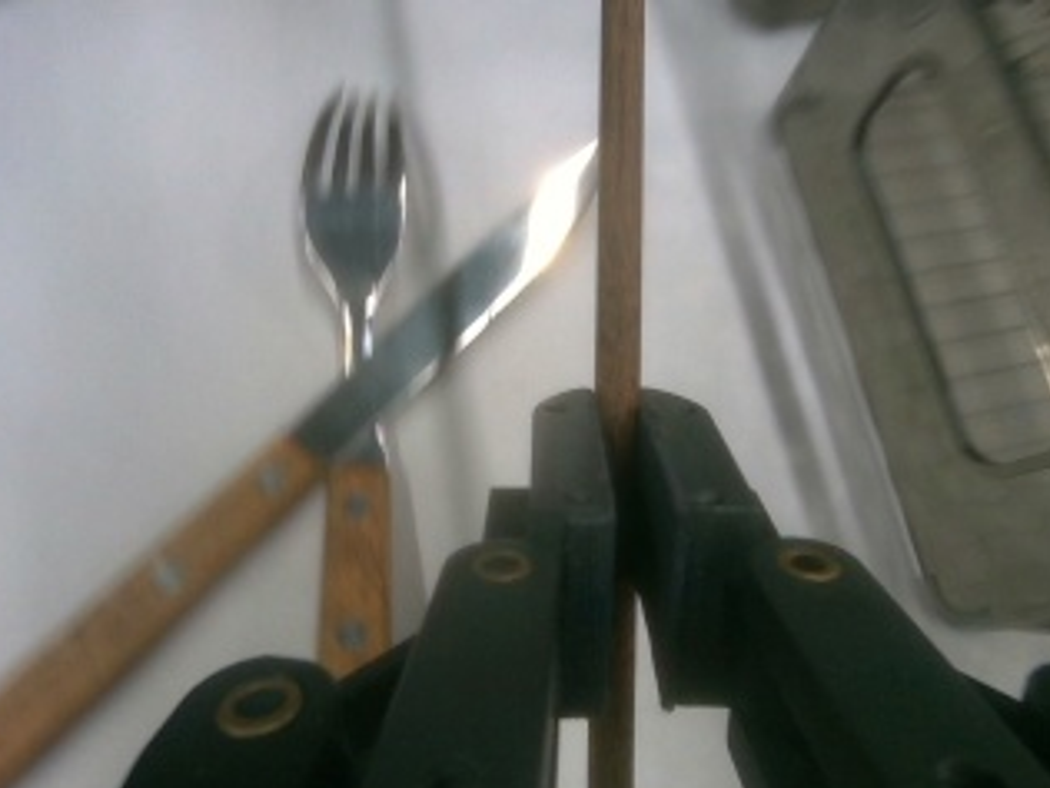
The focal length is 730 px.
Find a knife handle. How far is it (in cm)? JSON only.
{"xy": [14, 723], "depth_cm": 13.8}
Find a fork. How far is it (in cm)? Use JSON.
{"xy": [353, 171], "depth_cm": 17.4}
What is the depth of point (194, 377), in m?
0.170
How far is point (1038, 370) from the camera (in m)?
0.129
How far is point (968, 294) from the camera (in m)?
0.143
